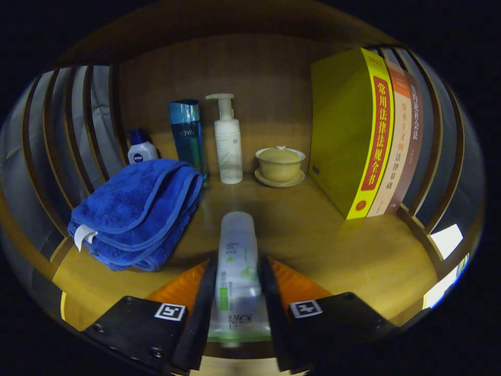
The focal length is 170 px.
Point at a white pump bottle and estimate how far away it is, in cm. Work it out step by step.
Position in the image: (228, 141)
Edges: (215, 140), (241, 135)
Size in the image = √((241 - 215)² + (140 - 135)²) = 26 px
Physical size ≈ 4.4 cm
Depth = focal length × physical size / size in the image = 170 × 4.4 / 26 = 28.8 cm
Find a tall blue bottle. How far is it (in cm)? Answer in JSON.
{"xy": [187, 136], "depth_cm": 25.7}
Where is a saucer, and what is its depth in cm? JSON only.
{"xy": [286, 184], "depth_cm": 27.7}
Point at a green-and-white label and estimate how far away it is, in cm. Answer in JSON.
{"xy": [237, 251], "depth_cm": 12.9}
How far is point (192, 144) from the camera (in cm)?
26.9
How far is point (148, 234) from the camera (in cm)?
14.4
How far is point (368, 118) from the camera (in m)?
0.126
